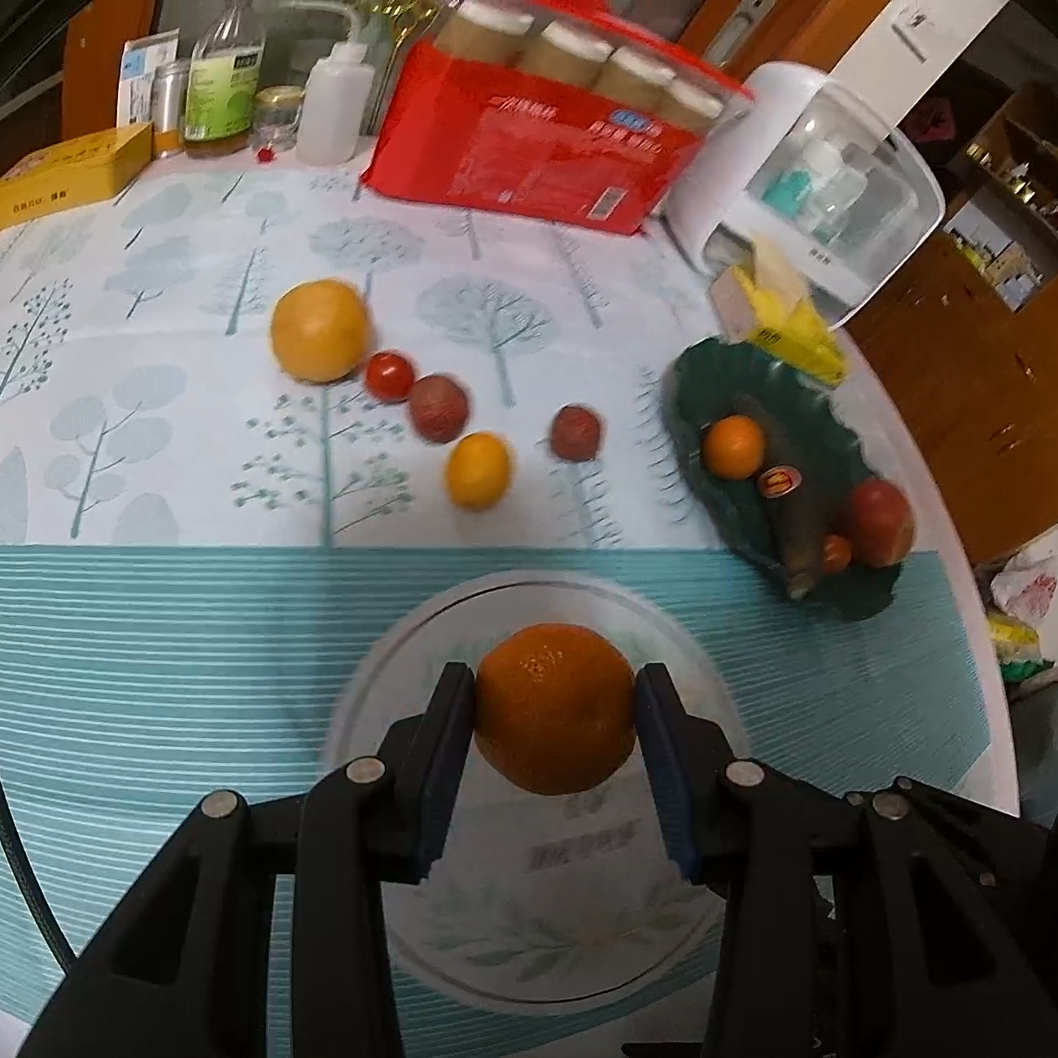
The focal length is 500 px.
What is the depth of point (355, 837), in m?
0.061
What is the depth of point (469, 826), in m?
0.172
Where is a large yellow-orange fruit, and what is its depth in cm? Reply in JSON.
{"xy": [321, 328], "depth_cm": 19.8}
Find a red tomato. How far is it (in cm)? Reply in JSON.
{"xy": [389, 376], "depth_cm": 22.5}
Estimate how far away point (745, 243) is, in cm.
42.6
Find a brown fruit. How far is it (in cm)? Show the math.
Pixel: (439, 402)
Edges: (438, 374), (438, 443)
Size in the image = 443 - 374 = 69 px
Real size ≈ 3.3 cm
Distance from the camera = focal length × real size / size in the image = 500 × 3.3 / 69 = 23.9 cm
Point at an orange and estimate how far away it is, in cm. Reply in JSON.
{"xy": [552, 725], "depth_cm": 10.8}
